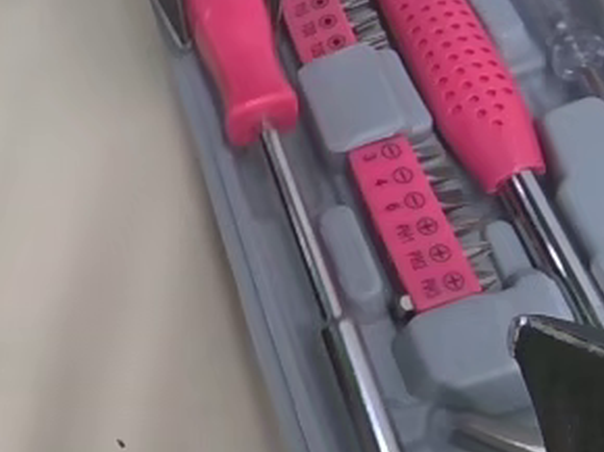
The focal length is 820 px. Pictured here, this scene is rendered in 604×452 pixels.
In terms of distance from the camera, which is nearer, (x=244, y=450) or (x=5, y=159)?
(x=244, y=450)

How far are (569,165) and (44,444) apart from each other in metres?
0.147

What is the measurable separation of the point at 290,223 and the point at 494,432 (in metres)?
0.068

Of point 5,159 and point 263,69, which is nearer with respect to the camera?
point 263,69

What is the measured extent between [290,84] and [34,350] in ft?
0.336

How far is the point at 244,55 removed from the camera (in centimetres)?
20.8

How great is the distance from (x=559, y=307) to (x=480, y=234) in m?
0.026

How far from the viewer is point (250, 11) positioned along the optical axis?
0.214 metres

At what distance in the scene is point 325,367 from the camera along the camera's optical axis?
19.2 centimetres

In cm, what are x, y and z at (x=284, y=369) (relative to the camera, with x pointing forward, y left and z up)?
(18.8, 0.4, -3.3)

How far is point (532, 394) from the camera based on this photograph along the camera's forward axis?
4.03 inches

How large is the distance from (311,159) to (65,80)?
0.312ft

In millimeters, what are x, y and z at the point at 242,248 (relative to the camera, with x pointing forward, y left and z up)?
(200, 15, -6)

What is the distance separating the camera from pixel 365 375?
18.6 cm

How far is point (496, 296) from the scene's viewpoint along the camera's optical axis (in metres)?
0.191

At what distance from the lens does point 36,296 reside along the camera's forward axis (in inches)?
8.79

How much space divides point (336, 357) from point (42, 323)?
0.085m

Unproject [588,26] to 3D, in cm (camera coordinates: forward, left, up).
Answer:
(22.2, -7.2, 5.1)

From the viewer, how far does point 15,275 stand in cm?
22.7

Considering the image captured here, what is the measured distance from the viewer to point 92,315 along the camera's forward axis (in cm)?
21.8

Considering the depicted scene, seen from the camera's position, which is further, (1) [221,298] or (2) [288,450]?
(1) [221,298]
